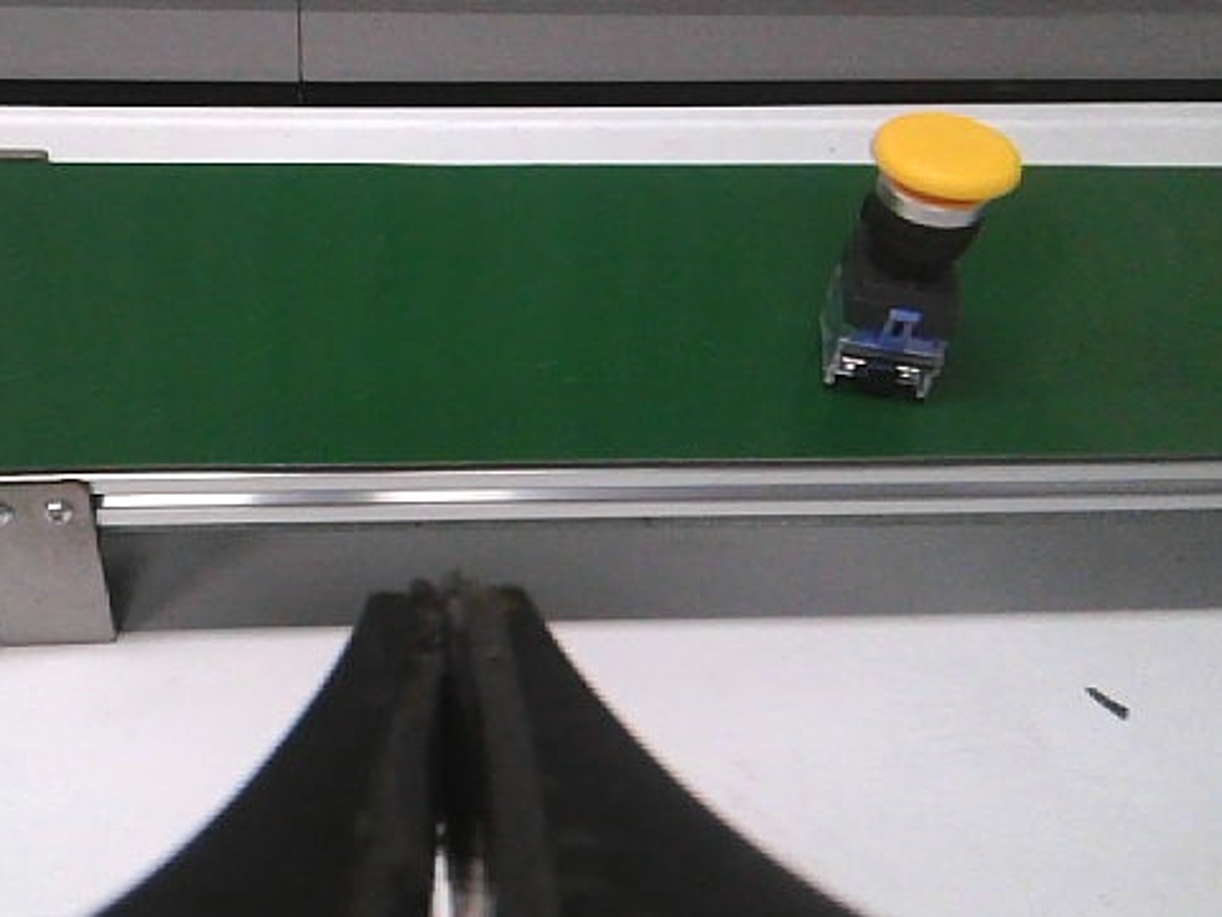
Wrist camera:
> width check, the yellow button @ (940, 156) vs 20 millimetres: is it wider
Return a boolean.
True
